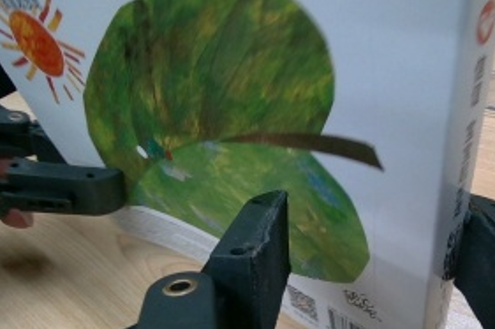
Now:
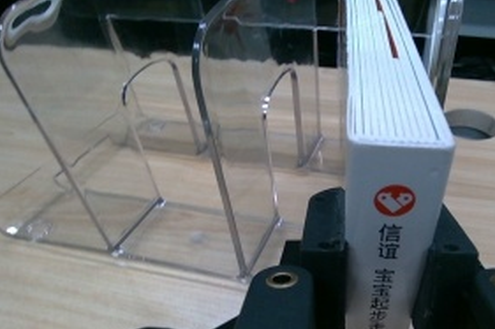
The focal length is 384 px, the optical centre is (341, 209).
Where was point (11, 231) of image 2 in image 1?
hidden
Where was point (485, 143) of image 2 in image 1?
out of view
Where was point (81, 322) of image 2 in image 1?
hidden
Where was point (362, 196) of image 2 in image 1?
moved
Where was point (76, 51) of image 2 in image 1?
out of view
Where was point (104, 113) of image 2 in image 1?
out of view
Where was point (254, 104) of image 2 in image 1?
out of view
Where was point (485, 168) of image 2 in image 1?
out of view
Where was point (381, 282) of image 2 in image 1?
moved
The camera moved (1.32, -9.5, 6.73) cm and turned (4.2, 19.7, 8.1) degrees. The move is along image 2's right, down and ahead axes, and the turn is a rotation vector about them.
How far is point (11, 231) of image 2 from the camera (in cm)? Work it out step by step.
In image 1: hidden, so can't triangulate
Estimated depth ~ 23.0 cm
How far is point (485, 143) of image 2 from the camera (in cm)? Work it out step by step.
In image 1: out of view, so can't triangulate
Estimated depth ~ 29.5 cm
